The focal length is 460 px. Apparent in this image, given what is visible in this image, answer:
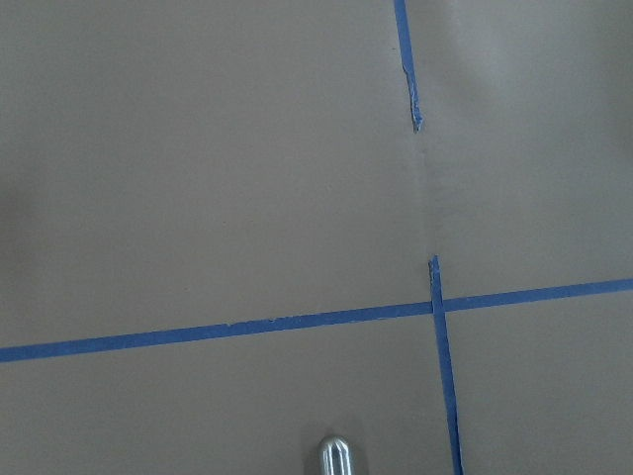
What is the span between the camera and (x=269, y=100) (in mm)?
373

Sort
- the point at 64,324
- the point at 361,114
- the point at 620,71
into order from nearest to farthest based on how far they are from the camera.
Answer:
1. the point at 64,324
2. the point at 361,114
3. the point at 620,71

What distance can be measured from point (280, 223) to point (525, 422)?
0.25 metres

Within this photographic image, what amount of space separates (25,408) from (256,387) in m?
0.16

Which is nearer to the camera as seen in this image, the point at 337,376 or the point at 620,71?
the point at 337,376

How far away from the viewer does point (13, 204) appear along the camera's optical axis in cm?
33.4

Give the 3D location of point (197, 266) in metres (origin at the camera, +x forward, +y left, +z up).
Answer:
(0.348, 0.091, -0.020)

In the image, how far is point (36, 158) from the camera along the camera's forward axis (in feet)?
1.12

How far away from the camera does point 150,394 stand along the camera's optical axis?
0.33m

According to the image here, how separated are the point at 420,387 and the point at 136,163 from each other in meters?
0.28

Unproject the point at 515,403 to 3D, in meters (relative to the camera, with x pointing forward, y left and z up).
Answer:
(0.372, -0.161, -0.132)

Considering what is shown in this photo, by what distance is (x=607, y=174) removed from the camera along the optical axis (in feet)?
1.34

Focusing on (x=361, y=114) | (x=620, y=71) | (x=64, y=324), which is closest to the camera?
(x=64, y=324)

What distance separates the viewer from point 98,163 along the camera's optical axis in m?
0.35

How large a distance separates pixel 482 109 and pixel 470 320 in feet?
0.59

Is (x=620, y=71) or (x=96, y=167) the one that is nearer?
(x=96, y=167)

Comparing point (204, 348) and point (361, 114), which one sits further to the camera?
point (361, 114)

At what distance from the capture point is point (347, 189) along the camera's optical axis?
0.37 meters

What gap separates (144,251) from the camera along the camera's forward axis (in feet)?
1.13

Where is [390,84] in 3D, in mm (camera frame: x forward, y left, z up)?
(390, -62, 132)

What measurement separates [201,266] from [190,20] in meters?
0.20

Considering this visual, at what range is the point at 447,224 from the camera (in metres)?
0.38

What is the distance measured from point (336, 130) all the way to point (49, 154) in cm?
22.0
